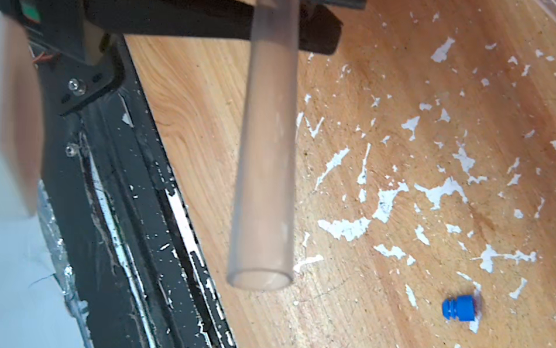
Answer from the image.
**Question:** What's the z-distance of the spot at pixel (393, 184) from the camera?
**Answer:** 27.4 cm.

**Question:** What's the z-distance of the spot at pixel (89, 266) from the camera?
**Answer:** 36.7 cm.

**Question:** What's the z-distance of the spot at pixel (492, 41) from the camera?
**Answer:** 26.1 cm.

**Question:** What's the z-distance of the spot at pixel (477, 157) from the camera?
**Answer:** 25.3 cm.

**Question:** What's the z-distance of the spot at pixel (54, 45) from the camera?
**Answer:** 15.5 cm.

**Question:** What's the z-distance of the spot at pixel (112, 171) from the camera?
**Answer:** 37.4 cm.

